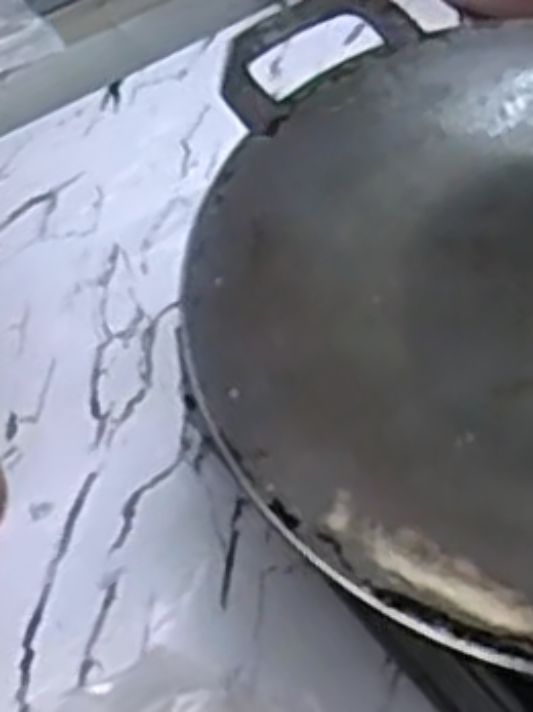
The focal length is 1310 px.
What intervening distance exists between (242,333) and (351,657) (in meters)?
0.161

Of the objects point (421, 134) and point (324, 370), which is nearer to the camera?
point (324, 370)

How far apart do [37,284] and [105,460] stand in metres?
0.119

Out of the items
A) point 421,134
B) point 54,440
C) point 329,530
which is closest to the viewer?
point 329,530

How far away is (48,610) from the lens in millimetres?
602

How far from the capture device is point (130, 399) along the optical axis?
0.671m

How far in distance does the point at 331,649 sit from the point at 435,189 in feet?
0.686

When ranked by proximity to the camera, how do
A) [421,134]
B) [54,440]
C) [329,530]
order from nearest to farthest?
1. [329,530]
2. [421,134]
3. [54,440]

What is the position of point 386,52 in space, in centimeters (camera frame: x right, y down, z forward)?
(5.7, -14.5, 62.0)

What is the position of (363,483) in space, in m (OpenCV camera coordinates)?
(0.036, 0.047, 0.486)

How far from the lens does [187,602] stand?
0.603 meters

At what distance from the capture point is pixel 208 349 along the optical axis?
1.699ft

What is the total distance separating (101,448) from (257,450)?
7.04 inches

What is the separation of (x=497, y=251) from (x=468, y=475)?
0.398 feet

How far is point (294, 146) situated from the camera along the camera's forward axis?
58.7 centimetres

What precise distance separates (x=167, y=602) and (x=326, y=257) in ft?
0.577

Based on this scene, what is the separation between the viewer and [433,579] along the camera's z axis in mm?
462

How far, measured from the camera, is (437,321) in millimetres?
535

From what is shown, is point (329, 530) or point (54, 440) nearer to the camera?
point (329, 530)

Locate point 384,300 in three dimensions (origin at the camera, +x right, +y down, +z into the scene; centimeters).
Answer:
(4.9, -2.3, 54.1)

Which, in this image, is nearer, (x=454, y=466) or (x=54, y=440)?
(x=454, y=466)

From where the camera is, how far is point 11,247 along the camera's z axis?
28.78 inches

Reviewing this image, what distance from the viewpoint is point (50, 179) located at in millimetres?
762
